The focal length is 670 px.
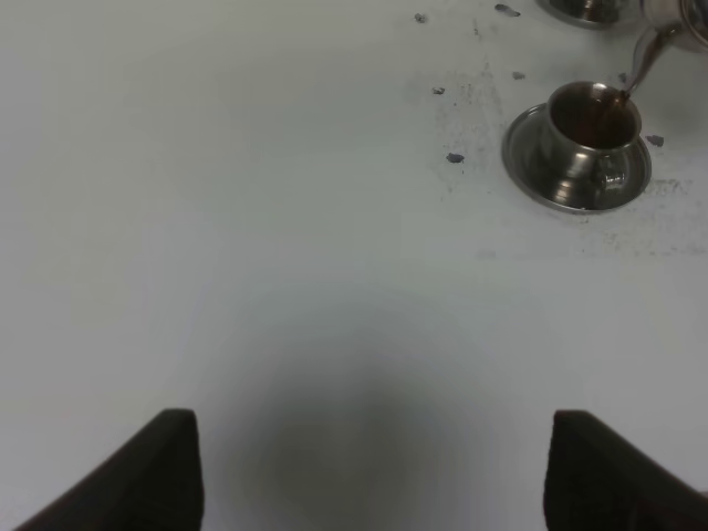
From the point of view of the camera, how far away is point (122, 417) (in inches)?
13.36

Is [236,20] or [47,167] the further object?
[236,20]

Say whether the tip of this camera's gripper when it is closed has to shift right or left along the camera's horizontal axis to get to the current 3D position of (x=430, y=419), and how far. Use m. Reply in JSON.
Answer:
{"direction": "right", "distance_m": 0.033}

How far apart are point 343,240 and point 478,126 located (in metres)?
0.131

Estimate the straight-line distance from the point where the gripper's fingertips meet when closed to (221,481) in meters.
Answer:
0.227

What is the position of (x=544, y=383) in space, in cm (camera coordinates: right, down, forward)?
(10.0, 6.1, 36.3)

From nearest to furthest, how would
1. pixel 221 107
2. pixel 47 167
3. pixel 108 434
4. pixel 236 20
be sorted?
pixel 108 434 < pixel 47 167 < pixel 221 107 < pixel 236 20

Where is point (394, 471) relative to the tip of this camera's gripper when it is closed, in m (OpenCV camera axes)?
(0.014, 0.070, 0.210)

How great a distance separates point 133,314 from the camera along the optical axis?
36.8cm

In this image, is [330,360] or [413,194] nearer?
[330,360]

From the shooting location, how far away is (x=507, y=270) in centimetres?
39.8

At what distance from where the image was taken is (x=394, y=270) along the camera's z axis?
1.290 ft

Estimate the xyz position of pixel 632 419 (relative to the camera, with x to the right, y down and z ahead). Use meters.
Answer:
(0.143, 0.079, 0.355)

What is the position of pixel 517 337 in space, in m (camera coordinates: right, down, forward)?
(0.088, 0.038, 0.376)

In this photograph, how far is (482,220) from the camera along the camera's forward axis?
0.415 meters

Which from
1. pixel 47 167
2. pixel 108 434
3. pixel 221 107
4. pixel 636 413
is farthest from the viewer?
pixel 221 107

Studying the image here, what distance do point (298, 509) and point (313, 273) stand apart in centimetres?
13.0

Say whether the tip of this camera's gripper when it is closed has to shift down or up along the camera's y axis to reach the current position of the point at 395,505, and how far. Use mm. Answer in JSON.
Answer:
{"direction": "down", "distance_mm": 84}

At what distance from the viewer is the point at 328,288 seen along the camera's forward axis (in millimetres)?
384

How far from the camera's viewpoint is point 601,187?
419 millimetres

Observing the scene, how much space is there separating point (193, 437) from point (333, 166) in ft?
1.074

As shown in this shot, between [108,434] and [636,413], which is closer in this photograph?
[108,434]

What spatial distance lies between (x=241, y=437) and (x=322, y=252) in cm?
11.7

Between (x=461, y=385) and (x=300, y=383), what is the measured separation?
86 mm

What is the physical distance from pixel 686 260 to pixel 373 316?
195mm

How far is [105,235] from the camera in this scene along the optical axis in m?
0.393

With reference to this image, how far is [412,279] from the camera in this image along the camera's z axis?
0.391 metres
